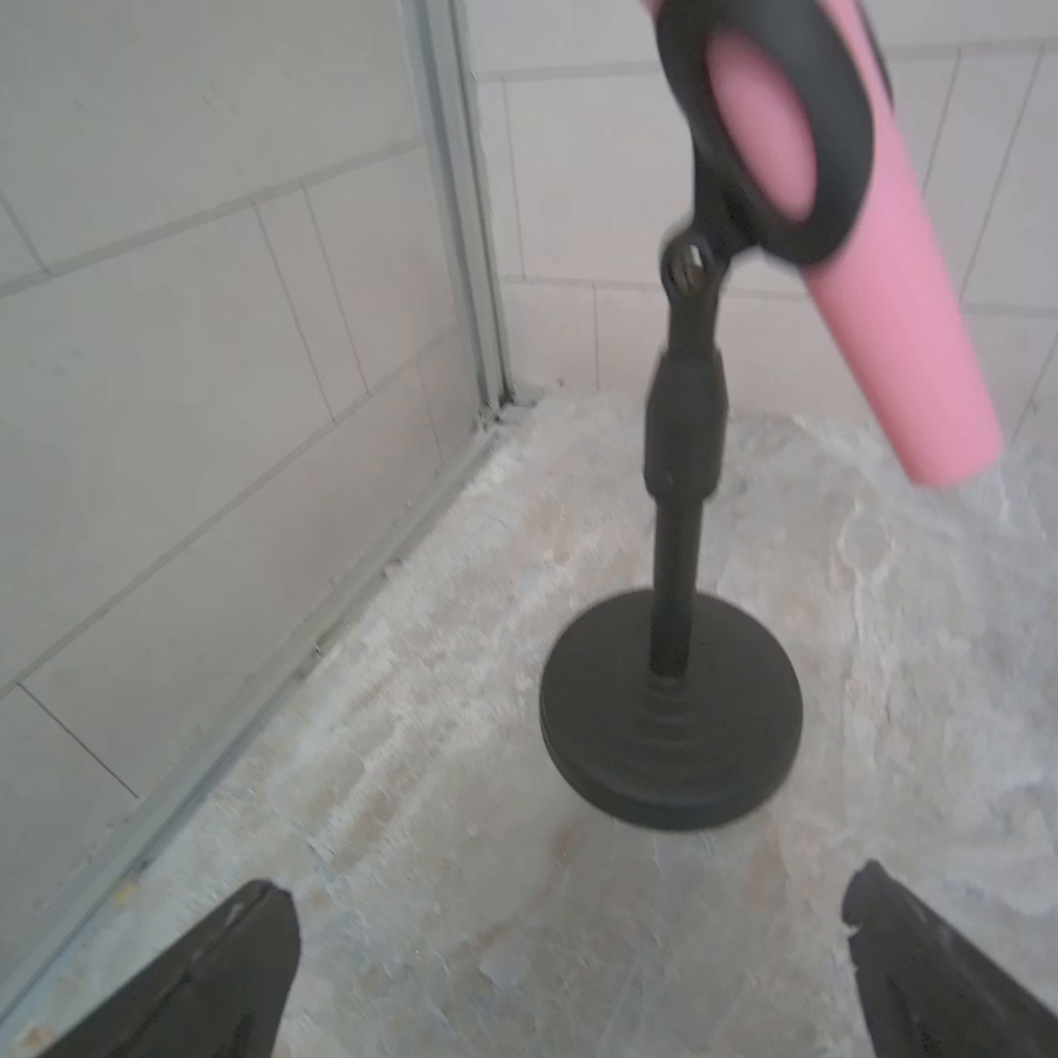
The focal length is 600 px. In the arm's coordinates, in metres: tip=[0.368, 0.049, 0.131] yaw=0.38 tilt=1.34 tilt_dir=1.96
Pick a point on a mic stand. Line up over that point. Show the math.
Mic stand: at (671, 714)
Where the gripper would land: below the picture
Error right in the picture ≈ 0.032 m
Error up in the picture ≈ 0.100 m
Picture right, in the arm's axes = (cos(yaw), sin(yaw)) = (cos(0.38), sin(0.38)) = (0.929, 0.371)
Picture up, in the arm's axes = (-sin(yaw), cos(yaw)) = (-0.371, 0.929)
Move = error right · picture right + error up · picture up = 0.032 · (0.929, 0.371) + 0.100 · (-0.371, 0.929) = (-0.007, 0.105) m
Goal = tip + move = (0.368, 0.049) + (-0.007, 0.105) = (0.361, 0.154) m
Distance to move = √((-0.007)² + 0.105²) = 0.105 m
Already lined up (within 0.02 m)? 0.105 ≥ 0.02, so no
